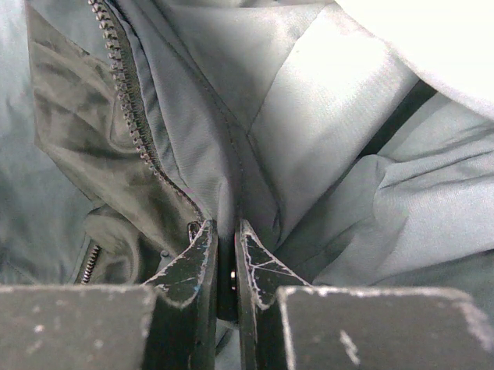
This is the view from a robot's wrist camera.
1 centimeter forward along the gripper axis — would that still leave it short of the zipper teeth at [139, 132]? Yes
how far left-right is the zipper teeth at [139, 132] relative to the hand
I need it in centimetres. Just the number. Use signs: + is right. -3.9
